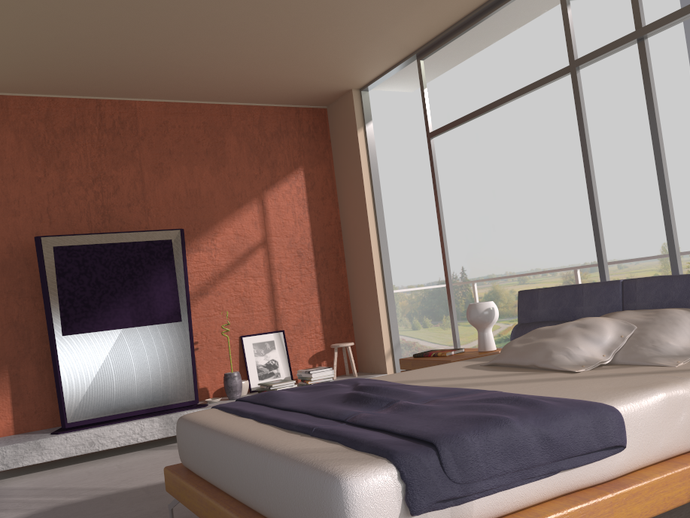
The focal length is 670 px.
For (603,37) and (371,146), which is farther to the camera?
(603,37)

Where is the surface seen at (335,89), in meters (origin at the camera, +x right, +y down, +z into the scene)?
(-0.09, -1.70, 6.75)

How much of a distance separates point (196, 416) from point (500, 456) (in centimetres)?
170

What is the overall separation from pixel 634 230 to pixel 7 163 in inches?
812

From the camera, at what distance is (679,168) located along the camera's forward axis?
21.9 m

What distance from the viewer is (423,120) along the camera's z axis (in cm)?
2366

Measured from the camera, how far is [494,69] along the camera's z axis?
23.2m

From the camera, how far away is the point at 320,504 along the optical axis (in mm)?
1859

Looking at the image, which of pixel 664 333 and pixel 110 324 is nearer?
pixel 664 333

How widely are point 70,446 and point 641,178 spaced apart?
21.2 metres

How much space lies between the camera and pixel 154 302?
226 inches

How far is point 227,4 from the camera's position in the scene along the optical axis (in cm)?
464

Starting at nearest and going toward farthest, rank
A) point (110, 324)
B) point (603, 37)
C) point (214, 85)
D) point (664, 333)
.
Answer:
point (664, 333) < point (110, 324) < point (214, 85) < point (603, 37)

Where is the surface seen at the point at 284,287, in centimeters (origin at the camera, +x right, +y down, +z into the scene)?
(-61, 29, 681)

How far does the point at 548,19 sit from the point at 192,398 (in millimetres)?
21315

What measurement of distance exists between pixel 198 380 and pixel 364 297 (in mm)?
1844

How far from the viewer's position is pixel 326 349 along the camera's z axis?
22.8ft

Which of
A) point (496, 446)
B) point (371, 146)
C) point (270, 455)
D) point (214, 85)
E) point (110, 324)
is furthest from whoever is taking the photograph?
point (371, 146)

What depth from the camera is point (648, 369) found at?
9.46 ft

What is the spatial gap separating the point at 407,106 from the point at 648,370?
21.8 metres

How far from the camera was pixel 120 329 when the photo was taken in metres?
5.59

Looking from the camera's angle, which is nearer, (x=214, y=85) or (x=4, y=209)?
(x=4, y=209)

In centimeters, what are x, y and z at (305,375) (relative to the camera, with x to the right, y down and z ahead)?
(-37, 111, 635)
